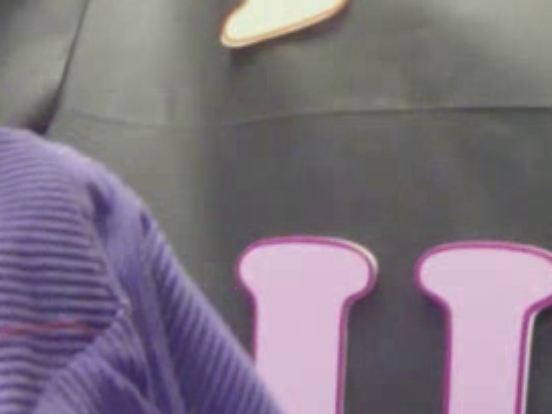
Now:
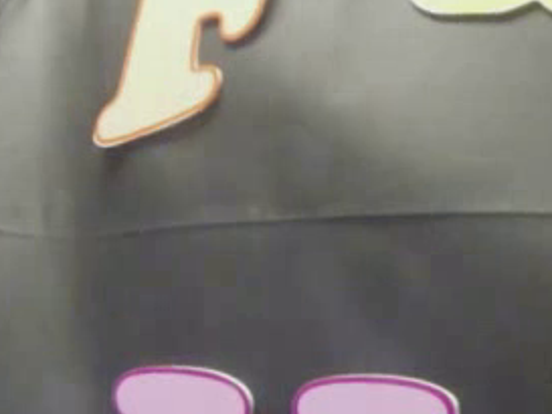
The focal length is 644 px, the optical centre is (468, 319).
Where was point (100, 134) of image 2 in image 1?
[228, 35]
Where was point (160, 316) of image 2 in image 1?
[288, 193]
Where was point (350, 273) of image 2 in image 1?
[474, 156]
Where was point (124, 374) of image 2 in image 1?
[250, 246]
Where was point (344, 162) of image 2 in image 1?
[470, 63]
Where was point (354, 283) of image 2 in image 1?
[478, 165]
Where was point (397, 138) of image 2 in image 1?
[518, 45]
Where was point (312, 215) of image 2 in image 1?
[440, 106]
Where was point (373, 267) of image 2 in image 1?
[495, 152]
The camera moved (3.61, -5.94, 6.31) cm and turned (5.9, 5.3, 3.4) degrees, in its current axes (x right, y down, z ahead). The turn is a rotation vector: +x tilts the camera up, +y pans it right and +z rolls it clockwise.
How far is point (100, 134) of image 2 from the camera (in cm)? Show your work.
In image 1: (228, 35)
Lens distortion: too large to triangulate
Depth by eye: about 57.8 cm
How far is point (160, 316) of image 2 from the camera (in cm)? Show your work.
In image 1: (288, 193)
Lens distortion: too large to triangulate
Depth by eye: about 50.7 cm
